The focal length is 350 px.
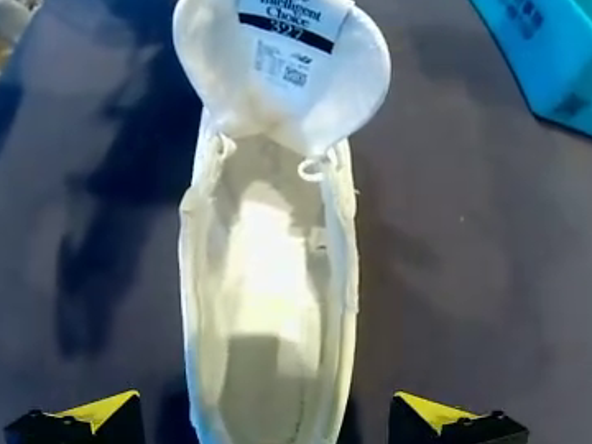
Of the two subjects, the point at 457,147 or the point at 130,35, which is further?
the point at 130,35

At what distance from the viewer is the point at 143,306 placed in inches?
8.52

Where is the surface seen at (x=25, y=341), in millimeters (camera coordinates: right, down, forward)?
(-209, 85, 196)

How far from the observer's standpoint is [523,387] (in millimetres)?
219

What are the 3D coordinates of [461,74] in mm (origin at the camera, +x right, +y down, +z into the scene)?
(182, -167, 327)

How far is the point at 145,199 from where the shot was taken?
244 mm

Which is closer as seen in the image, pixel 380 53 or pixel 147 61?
pixel 380 53

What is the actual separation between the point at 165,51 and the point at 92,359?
0.289 meters

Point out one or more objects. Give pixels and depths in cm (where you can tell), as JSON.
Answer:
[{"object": "worktop", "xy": [490, 232], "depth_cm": 26.2}, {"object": "white shoe", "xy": [268, 280]}]

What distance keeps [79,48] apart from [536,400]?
0.577 metres

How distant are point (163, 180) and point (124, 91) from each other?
114 millimetres

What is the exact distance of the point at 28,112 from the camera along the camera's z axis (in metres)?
0.268

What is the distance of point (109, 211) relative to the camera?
238 mm

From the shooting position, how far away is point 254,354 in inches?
7.86

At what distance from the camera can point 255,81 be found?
0.140m

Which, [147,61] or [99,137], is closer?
[99,137]

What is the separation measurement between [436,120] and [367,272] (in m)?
0.164

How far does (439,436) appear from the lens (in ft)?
0.221
